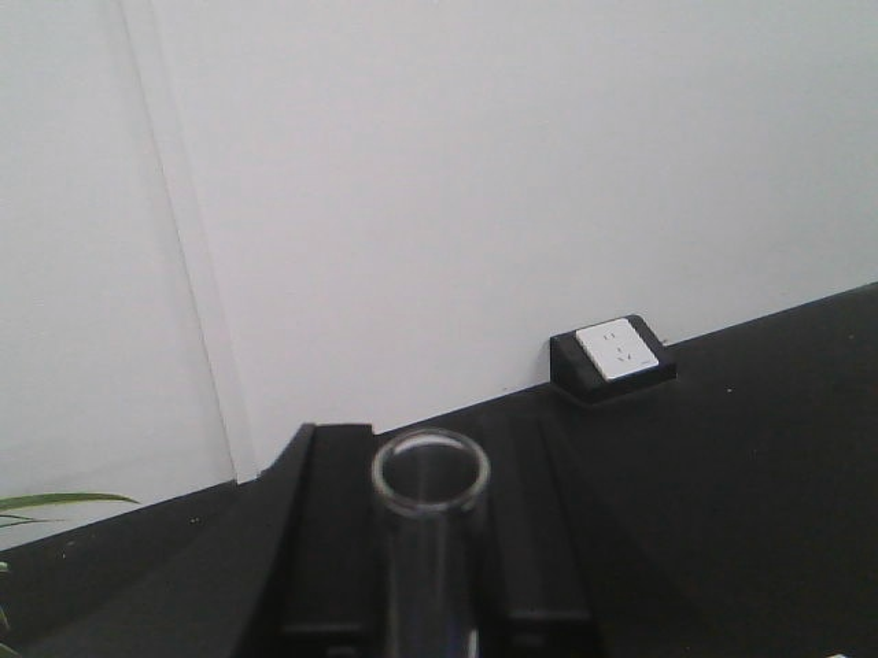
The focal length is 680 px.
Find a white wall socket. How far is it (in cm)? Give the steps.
Position in the image: (613, 346)
Edges: (598, 324), (633, 372)
Size in the image = sqrt((633 - 598)^2 + (372 - 324)^2) = 59 px
Physical size ≈ 8.2 cm
Distance from the camera = focal length * physical size / size in the image = 680 * 8.2 / 59 = 94.5 cm
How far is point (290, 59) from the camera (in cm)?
70.9
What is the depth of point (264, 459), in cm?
82.1
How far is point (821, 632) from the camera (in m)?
0.523
